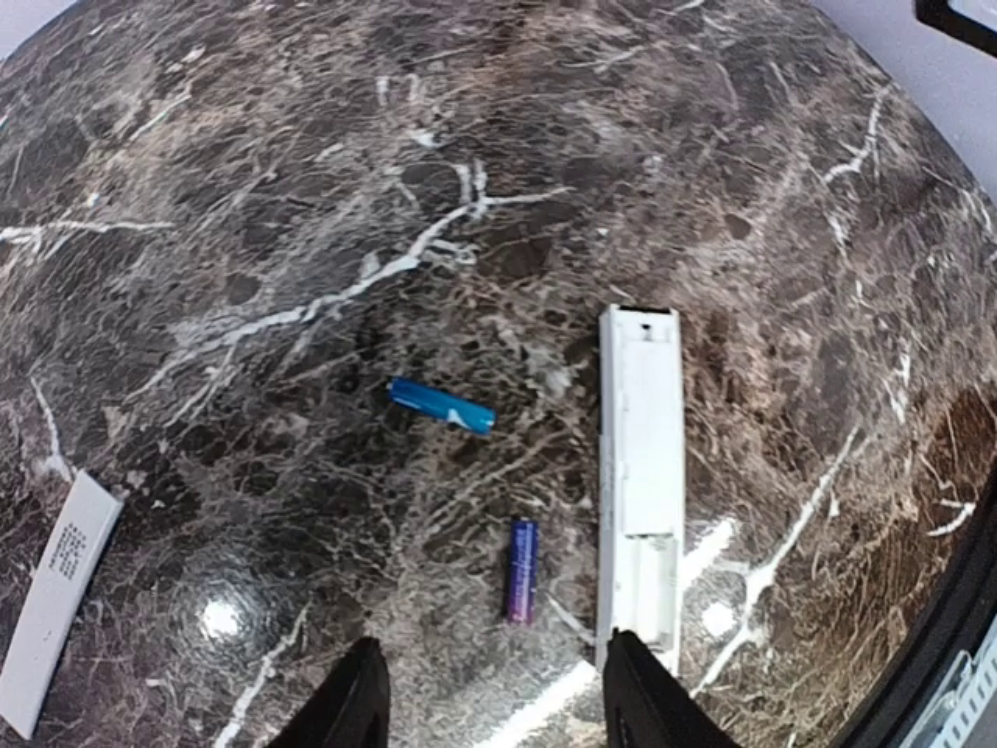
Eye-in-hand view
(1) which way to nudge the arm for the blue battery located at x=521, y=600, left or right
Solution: right
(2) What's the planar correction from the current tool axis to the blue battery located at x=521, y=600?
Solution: right 0.011 m / down 0.073 m
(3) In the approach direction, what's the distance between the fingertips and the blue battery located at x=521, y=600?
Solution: around 0.082 m
